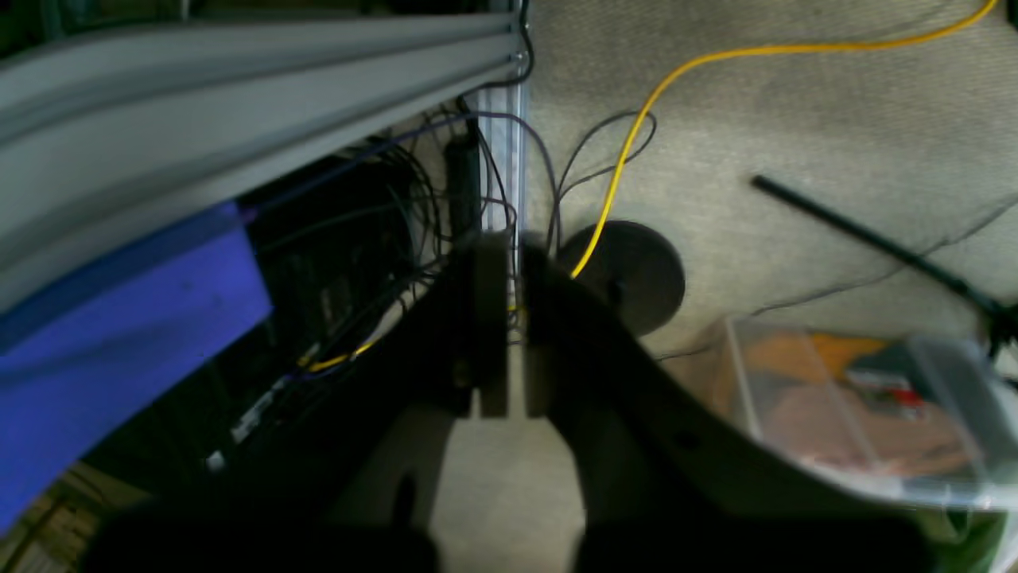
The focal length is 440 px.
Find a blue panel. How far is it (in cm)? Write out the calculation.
Location: (119, 333)
Edges: (50, 285), (147, 405)
Apparent span = √((147 − 50)² + (405 − 285)²) = 154 px
Physical span ≈ 4.5 cm
Distance from the camera = focal length × physical span ÷ apparent span = 440 × 4.5 ÷ 154 = 12.9 cm
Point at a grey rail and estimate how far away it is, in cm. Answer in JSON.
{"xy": [238, 95], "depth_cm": 17.8}
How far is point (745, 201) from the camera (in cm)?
61.2
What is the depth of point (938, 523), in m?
0.505
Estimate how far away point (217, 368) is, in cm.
43.9
